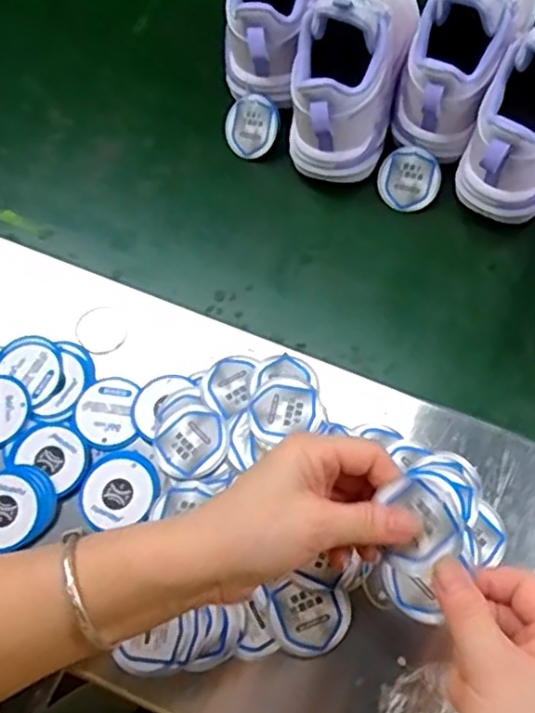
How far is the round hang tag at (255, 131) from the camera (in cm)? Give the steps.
Endpoints: (252, 93), (252, 160)
True span: about 5.4 cm
Span in the image = 160 - 93 = 67 px
Focal length: about 670 px
Depth = focal length * true span / span in the image = 670 * 5.4 / 67 = 54.0 cm
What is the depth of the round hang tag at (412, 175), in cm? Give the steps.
Endpoints: (410, 145), (410, 213)
True span: about 5.4 cm
Span in the image = 213 - 145 = 68 px
Depth = focal length * true span / span in the image = 670 * 5.4 / 68 = 53.2 cm
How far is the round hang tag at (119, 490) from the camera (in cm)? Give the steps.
Endpoints: (78, 492), (159, 492)
True span: about 5.1 cm
Span in the image = 159 - 78 = 81 px
Depth = focal length * true span / span in the image = 670 * 5.1 / 81 = 42.2 cm
